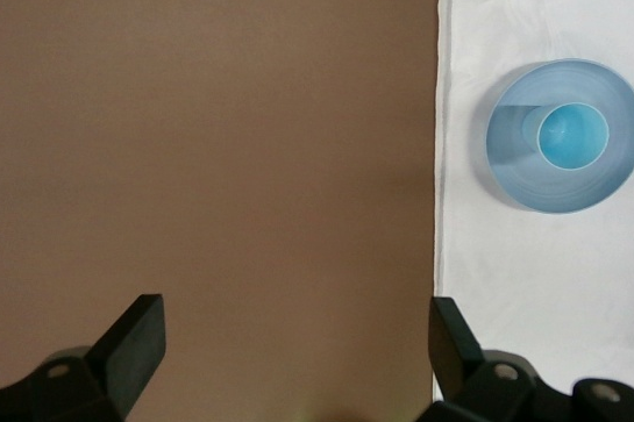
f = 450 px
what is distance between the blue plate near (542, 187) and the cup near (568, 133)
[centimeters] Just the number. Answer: 8.0
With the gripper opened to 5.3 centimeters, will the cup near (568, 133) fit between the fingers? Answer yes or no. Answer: No.
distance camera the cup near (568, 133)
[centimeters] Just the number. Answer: 56.4
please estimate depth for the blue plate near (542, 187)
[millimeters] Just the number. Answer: 597
